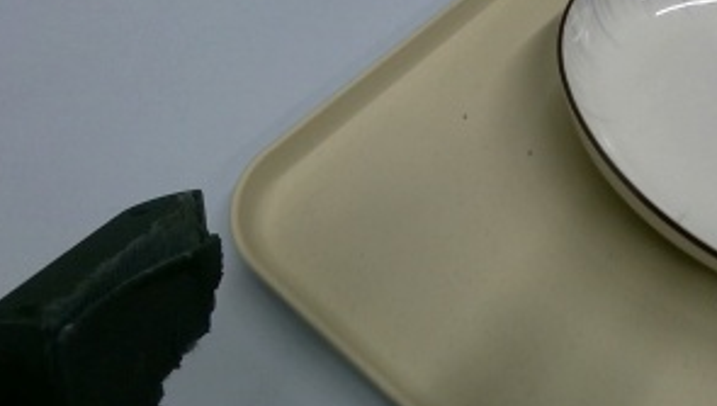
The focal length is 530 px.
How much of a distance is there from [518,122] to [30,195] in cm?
19.8

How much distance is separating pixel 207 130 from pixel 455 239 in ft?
0.383

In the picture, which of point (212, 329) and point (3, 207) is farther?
point (3, 207)

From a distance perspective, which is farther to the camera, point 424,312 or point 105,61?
point 105,61

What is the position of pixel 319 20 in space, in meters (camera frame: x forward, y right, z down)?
(0.265, -0.019, -0.092)

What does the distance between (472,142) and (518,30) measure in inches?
2.87

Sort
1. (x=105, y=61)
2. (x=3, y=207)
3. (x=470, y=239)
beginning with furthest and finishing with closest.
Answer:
(x=105, y=61) → (x=3, y=207) → (x=470, y=239)

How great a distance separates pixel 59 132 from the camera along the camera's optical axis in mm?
240

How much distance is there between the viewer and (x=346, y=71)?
244 mm

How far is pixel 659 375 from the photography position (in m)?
0.157

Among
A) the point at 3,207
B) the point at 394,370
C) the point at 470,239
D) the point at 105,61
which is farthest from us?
the point at 105,61

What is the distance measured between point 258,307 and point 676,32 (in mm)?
215

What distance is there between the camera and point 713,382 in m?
0.154

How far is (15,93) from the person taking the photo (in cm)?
25.5

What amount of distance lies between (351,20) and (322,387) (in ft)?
0.579

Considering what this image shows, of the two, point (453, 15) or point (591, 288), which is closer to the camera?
point (591, 288)

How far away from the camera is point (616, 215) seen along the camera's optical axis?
0.612 feet

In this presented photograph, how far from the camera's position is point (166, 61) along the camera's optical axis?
0.256 metres

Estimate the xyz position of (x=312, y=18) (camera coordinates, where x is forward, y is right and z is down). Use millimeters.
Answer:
(267, -23, -94)

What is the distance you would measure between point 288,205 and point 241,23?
0.116 metres

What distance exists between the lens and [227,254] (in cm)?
19.7

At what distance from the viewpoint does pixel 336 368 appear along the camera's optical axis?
0.562 ft

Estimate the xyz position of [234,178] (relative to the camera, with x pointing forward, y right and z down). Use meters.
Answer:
(0.217, -0.049, -0.010)
